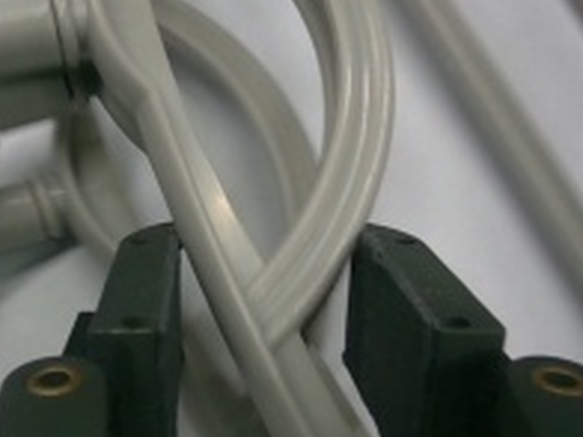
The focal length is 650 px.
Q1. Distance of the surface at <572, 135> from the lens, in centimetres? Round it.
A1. 18 cm.

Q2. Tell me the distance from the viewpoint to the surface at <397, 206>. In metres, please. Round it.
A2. 0.16 m.

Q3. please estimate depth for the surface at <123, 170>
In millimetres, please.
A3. 132 mm.

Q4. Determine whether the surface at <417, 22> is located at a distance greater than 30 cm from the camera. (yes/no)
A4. No.

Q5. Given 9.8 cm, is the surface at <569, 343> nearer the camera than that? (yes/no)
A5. No.

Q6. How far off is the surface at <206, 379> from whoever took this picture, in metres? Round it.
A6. 0.10 m.

